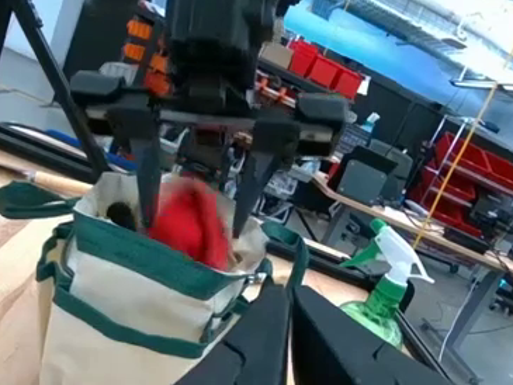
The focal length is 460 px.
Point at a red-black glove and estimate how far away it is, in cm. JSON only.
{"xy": [187, 228], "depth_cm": 28.6}
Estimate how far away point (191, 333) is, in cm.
24.7
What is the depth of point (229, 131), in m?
0.310
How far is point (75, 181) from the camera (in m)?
0.669
